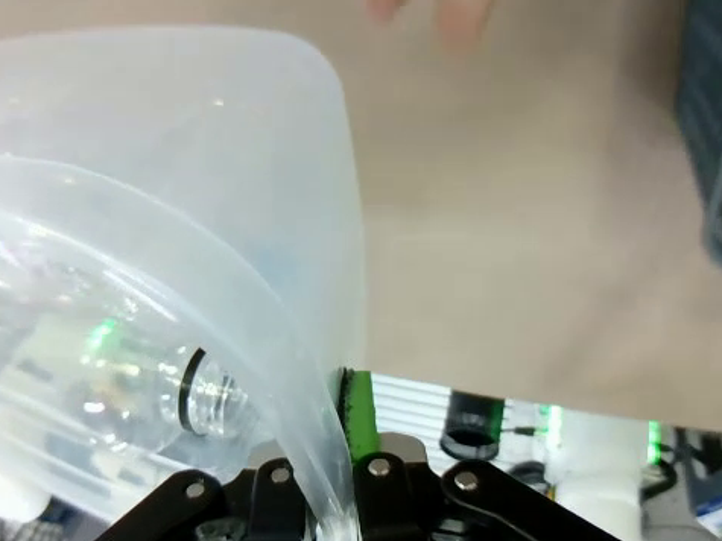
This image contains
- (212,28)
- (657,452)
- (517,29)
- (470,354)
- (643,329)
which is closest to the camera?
(517,29)

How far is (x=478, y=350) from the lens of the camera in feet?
1.623

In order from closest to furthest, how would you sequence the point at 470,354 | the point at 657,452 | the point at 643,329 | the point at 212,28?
the point at 212,28 → the point at 643,329 → the point at 470,354 → the point at 657,452

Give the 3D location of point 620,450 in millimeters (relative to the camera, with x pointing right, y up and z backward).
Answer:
(313, -211, -585)

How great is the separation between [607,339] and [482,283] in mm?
125

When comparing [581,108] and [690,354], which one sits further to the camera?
[690,354]

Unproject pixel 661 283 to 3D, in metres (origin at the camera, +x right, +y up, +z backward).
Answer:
(0.239, -0.009, -0.394)

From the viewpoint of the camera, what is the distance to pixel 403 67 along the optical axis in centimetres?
34.3

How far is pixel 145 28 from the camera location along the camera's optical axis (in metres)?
0.363

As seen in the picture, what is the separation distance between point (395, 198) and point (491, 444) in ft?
1.362

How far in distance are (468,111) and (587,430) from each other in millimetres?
446

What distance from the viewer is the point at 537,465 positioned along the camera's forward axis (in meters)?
0.813

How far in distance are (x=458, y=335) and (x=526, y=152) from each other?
19.0 centimetres

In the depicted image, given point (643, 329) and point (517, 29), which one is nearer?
point (517, 29)

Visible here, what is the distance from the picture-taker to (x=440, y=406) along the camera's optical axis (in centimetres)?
80.1

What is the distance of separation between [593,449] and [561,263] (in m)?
0.308

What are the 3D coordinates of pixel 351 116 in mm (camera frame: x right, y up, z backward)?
(-6, 108, -376)

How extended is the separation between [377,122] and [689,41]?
8.52 inches

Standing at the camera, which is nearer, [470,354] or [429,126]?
[429,126]

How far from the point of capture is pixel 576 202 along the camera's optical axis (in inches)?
14.66

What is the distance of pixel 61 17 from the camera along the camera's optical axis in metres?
0.369

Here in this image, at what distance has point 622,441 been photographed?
0.593 m

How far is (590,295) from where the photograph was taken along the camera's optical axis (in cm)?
42.1
